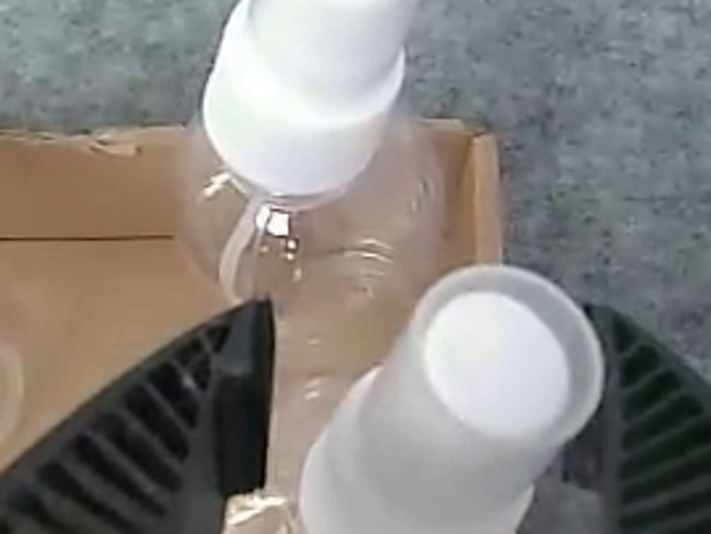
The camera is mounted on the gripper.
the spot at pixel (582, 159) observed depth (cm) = 32.1
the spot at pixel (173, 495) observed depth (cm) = 10.8
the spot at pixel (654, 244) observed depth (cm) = 30.9
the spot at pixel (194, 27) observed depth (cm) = 34.0
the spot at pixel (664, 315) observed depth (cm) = 31.0
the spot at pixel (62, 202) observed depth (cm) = 30.3
